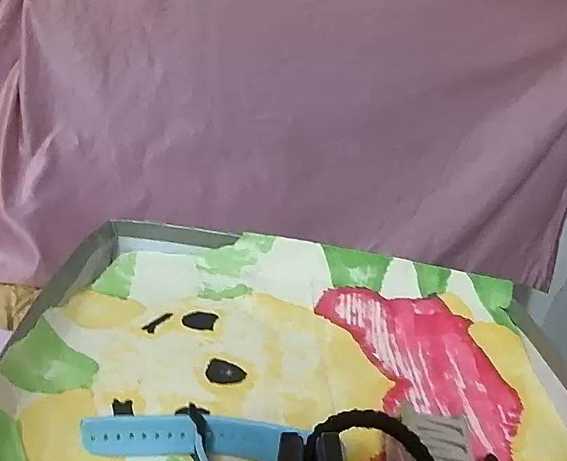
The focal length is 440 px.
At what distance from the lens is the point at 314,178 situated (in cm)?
92.6

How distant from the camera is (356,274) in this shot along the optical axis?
0.327 meters

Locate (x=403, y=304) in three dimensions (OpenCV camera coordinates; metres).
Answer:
(0.092, 0.055, 0.320)

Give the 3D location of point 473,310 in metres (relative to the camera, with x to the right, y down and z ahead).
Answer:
(0.157, 0.061, 0.331)

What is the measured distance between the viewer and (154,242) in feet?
1.025

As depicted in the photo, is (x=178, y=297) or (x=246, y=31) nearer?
(x=178, y=297)

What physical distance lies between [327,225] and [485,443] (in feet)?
2.483

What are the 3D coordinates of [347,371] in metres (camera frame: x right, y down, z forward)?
(0.039, 0.086, 0.255)

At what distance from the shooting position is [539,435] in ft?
0.756

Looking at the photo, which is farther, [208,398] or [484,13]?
[484,13]

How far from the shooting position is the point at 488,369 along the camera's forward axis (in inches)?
11.32

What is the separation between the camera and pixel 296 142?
0.896 m

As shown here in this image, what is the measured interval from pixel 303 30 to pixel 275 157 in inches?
10.84

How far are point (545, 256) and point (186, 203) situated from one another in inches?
37.55

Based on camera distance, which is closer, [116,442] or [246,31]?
[116,442]

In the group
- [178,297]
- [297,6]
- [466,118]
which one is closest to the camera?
[178,297]

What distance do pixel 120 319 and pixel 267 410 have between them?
10.6 centimetres

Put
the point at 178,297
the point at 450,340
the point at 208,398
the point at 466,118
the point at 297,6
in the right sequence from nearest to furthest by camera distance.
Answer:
the point at 208,398
the point at 178,297
the point at 450,340
the point at 297,6
the point at 466,118

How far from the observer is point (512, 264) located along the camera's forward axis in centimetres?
107.8

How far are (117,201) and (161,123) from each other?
17.4 cm

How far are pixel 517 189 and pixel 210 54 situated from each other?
2.530ft

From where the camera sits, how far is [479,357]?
29.6cm

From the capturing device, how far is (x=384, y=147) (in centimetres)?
92.5
